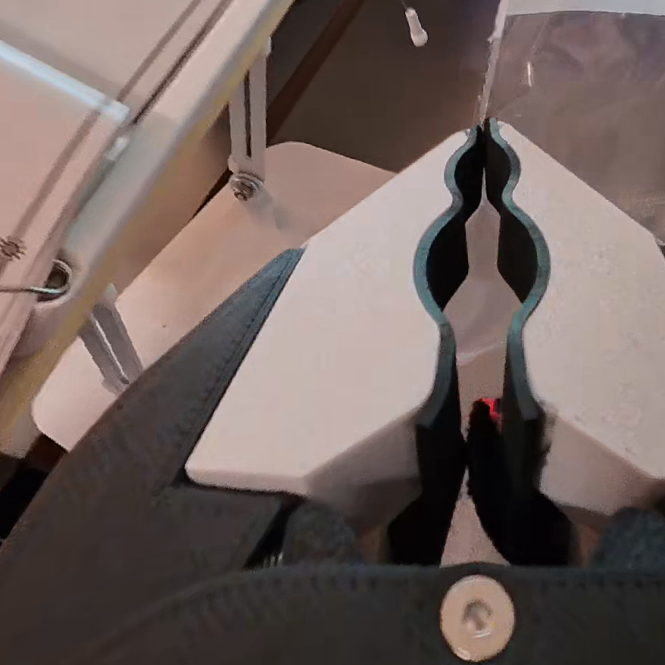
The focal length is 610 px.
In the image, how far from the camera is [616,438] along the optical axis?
0.065m

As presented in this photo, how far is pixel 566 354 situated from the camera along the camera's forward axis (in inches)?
2.93

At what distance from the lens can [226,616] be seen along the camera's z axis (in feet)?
0.194

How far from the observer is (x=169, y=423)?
7.9 cm

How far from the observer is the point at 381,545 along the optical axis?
287 mm

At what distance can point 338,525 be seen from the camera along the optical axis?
2.59 inches
